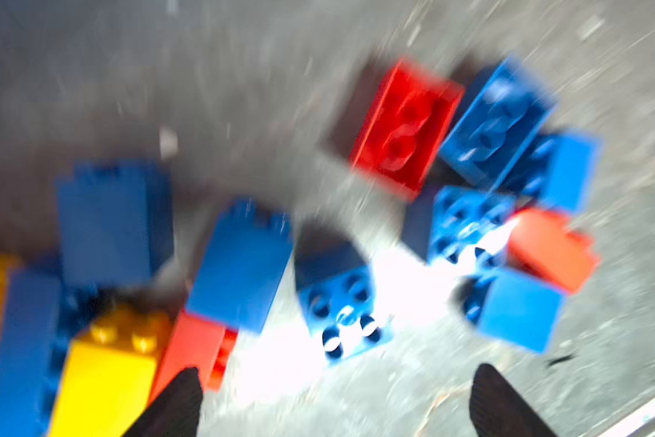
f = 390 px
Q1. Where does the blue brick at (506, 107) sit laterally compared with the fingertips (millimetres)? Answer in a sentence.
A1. In the left-right direction, the blue brick at (506, 107) is displaced from the claw by 80 mm to the right.

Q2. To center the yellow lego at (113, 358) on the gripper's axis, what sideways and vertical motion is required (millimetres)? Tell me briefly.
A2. Move 86 mm to the left and 43 mm down.

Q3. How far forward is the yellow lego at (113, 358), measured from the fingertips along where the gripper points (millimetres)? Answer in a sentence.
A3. In the gripper's forward direction, the gap from the tips to the yellow lego at (113, 358) measures 44 mm.

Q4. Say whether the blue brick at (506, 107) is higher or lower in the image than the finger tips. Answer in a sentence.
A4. The blue brick at (506, 107) is higher in the image.

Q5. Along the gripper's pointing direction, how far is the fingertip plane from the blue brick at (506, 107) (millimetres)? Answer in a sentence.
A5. The gripper's remaining advance to be level with the blue brick at (506, 107) is 108 mm.

